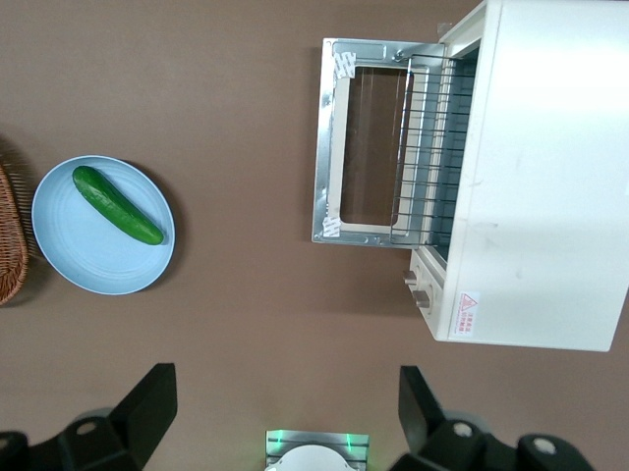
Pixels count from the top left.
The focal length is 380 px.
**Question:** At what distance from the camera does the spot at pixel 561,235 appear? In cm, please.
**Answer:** about 39.3 centimetres

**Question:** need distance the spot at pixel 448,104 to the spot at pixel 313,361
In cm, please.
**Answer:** about 47.4 centimetres

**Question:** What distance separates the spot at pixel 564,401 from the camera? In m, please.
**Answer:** about 0.687 metres

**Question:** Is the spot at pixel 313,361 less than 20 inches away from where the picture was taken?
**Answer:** no

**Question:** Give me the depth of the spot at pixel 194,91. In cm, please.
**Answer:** about 55.6 centimetres

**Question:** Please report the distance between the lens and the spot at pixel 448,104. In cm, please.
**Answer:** about 51.6 centimetres

